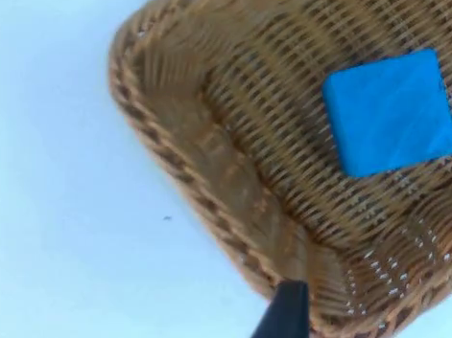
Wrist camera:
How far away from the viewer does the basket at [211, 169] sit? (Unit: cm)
Roughly 28.9 cm from the viewpoint.
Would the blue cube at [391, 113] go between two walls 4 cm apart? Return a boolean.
false
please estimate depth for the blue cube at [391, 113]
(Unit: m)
I'd say 0.270 m.
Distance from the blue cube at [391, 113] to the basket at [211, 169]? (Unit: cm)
My estimate is 9.1 cm.
